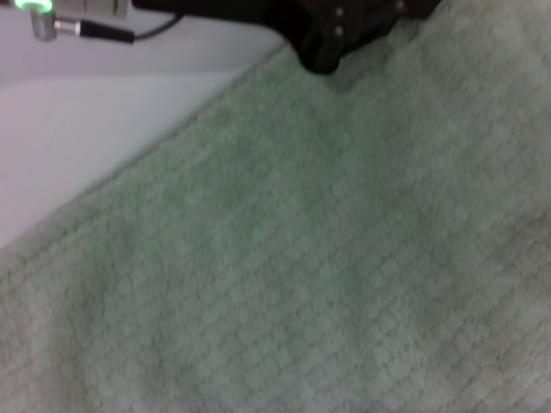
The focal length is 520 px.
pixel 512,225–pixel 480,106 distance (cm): 5.7
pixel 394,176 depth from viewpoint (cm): 24.3
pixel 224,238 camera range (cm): 24.6
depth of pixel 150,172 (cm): 25.5
